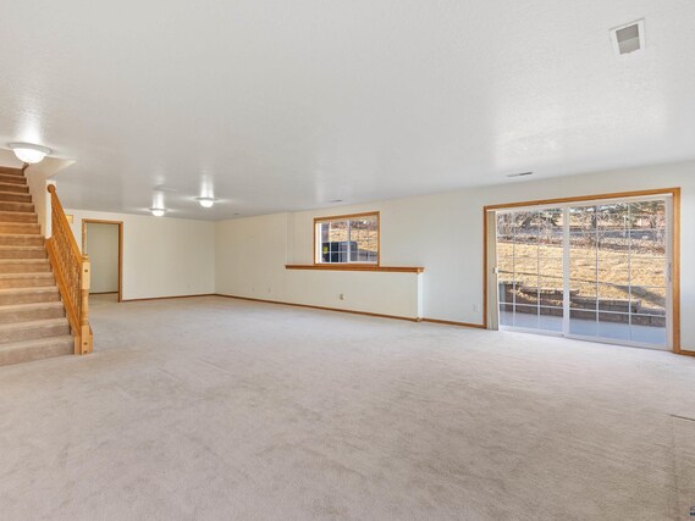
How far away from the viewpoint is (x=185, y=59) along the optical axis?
7.10ft

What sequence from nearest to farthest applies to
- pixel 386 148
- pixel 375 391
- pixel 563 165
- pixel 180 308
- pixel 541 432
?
pixel 541 432 → pixel 375 391 → pixel 386 148 → pixel 563 165 → pixel 180 308

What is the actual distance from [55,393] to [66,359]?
1.24 metres

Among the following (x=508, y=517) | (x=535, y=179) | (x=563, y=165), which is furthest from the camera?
(x=535, y=179)

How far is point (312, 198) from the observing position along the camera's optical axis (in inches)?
282

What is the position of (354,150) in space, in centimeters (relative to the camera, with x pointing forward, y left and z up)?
(408, -7, 119)

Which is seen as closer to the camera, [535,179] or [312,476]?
[312,476]

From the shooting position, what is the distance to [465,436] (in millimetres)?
2442

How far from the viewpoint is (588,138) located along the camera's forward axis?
373cm

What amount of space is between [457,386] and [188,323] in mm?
4688

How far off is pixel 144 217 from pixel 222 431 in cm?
879

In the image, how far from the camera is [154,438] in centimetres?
230

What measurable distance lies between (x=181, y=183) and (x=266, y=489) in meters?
5.05

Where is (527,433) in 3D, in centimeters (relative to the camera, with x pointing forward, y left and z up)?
(250, -116, -113)

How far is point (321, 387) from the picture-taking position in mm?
3294

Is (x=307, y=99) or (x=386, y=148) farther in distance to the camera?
(x=386, y=148)

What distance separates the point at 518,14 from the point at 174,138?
3092 millimetres

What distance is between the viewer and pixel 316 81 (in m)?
2.46

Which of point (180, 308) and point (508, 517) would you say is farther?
point (180, 308)

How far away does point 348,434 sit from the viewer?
243cm

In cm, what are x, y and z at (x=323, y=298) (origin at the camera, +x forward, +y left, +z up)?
(844, 57, -86)

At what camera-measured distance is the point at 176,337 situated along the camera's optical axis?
5221 millimetres

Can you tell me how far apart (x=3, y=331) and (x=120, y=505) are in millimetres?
3624
